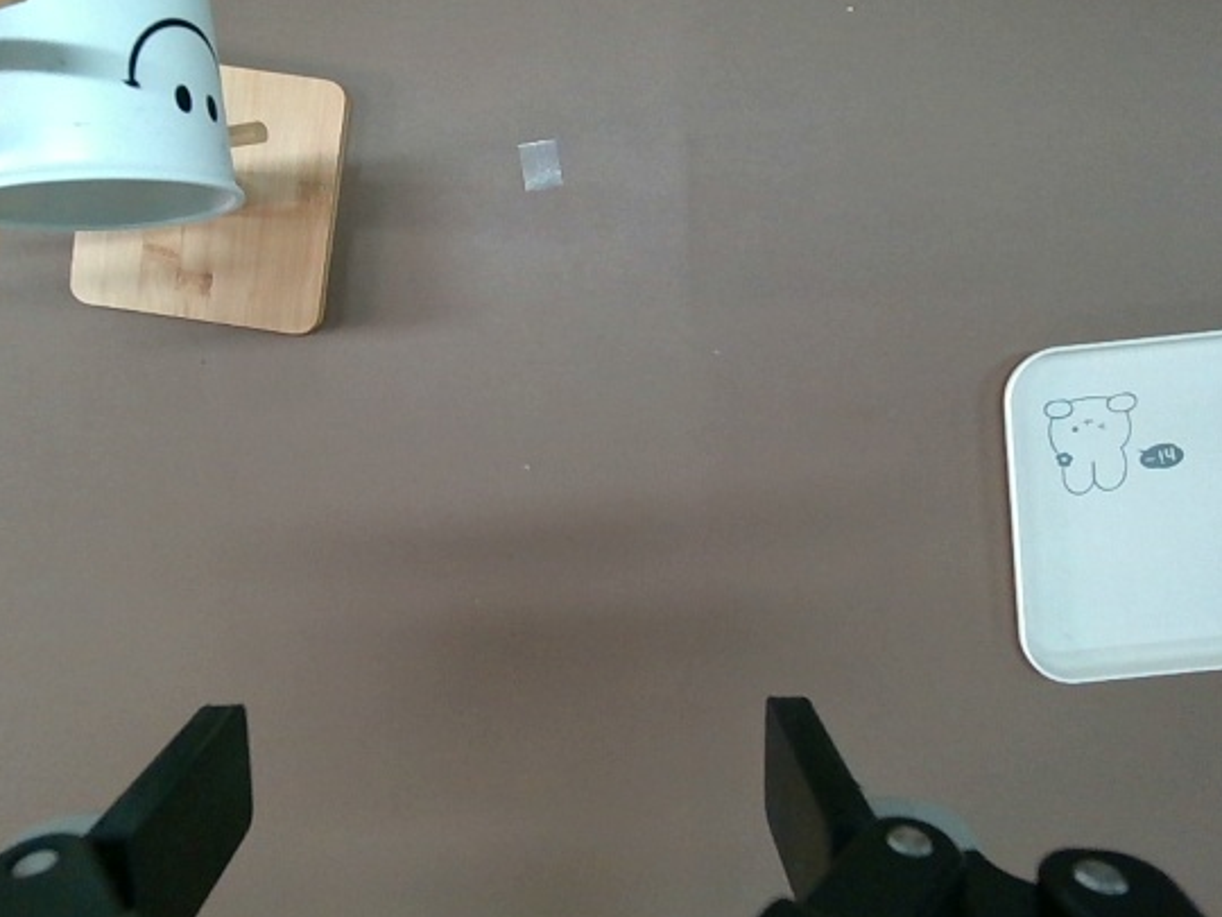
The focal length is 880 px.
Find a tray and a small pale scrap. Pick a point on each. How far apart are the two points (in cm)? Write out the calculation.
Tray: pixel (1146, 442), depth ≈ 55.8 cm
Small pale scrap: pixel (539, 155), depth ≈ 55.3 cm
Gap in the image plane ≈ 42.9 cm
Depth gap = 55.8 - 55.3 = 0.5 cm
Distance = √(gap in the image plane² + depth gap²) = √(42.9² + 0.5²) = 42.9 cm
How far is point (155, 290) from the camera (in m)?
0.553
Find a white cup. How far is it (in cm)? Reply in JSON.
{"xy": [80, 98], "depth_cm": 27.1}
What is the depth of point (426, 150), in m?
0.553
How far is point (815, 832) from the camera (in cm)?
11.8
